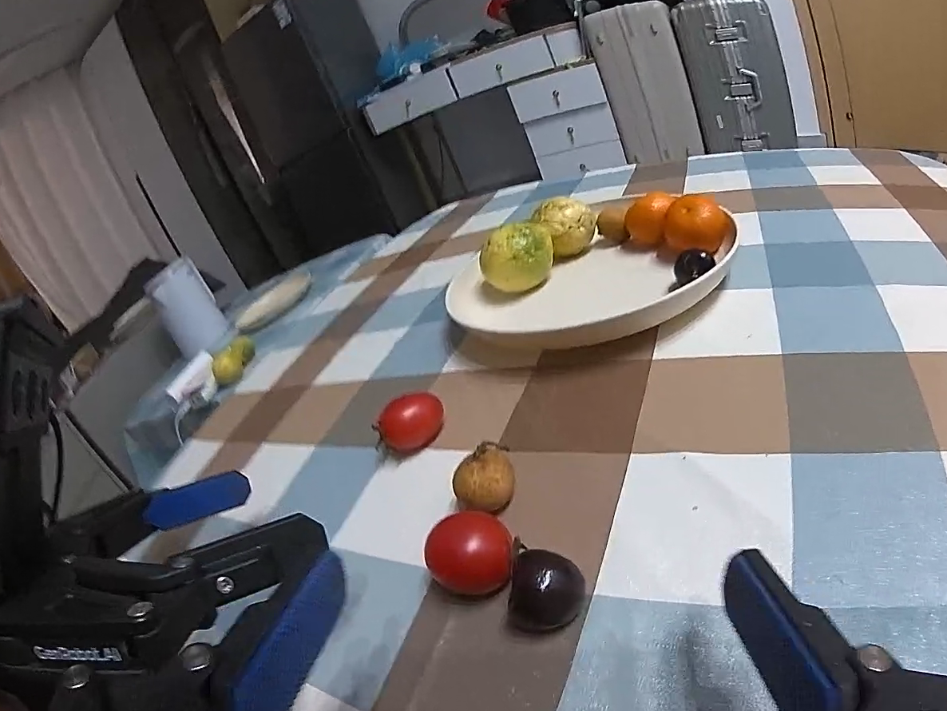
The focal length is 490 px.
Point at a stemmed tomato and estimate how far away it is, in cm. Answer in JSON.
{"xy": [413, 420], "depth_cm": 23.8}
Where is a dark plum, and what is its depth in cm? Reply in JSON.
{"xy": [547, 589], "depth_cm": 14.4}
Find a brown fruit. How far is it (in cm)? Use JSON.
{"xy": [485, 478], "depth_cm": 18.9}
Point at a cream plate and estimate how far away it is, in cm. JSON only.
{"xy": [591, 334], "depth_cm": 24.1}
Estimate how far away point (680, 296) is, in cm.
23.1
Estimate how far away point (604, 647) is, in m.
0.143
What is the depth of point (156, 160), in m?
2.069
